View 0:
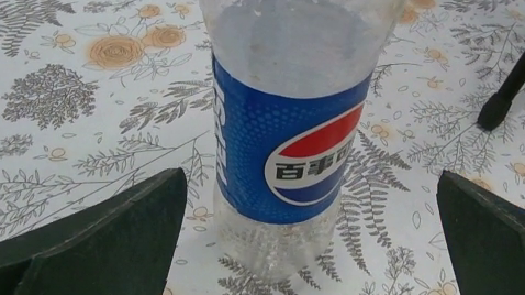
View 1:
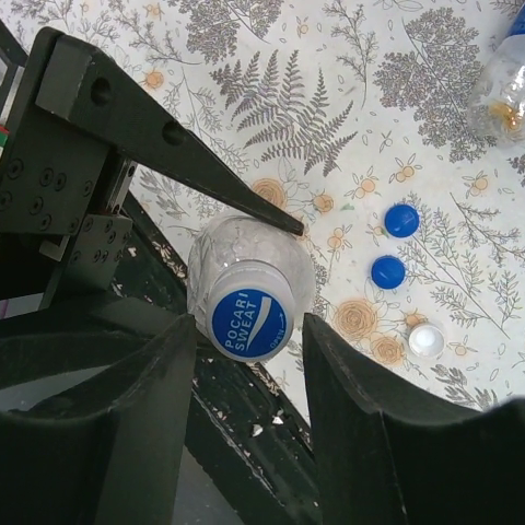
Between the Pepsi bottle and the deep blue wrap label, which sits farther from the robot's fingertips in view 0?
Pepsi bottle
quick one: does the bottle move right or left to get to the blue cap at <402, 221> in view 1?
right
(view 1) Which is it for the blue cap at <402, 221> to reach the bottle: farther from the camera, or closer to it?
closer
